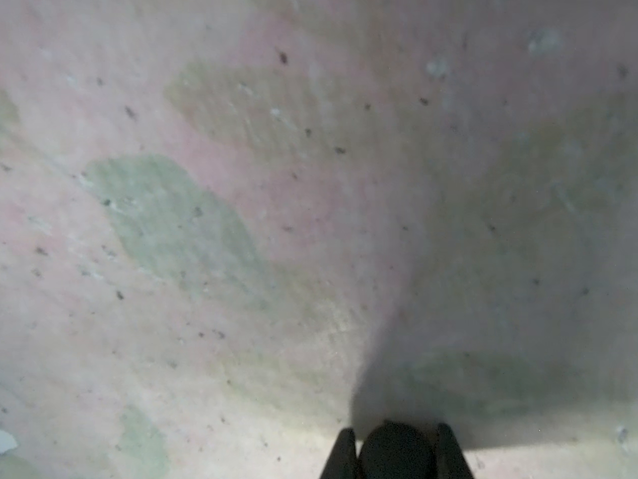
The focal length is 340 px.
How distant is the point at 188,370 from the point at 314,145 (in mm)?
74

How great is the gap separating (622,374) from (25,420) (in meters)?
0.19

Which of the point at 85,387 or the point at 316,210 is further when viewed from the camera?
the point at 85,387

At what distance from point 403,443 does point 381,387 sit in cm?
1.3

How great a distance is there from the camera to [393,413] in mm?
89

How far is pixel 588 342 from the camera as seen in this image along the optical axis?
0.07m

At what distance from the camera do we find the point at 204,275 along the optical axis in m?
0.09

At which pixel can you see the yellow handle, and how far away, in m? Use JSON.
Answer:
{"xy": [397, 461], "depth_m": 0.078}

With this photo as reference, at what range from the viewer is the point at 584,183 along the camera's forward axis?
0.189 ft

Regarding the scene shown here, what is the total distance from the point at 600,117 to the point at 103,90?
0.331 ft

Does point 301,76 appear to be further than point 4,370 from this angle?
No

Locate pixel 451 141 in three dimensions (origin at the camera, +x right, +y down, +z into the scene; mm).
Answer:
(27, -18, 64)

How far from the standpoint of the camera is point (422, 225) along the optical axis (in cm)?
7.2

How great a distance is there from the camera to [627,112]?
0.05 m

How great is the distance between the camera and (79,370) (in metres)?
0.12

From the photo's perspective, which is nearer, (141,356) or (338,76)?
(338,76)

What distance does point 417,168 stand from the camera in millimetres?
68

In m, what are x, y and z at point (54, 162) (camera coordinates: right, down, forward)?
(-0.060, -0.017, 0.096)
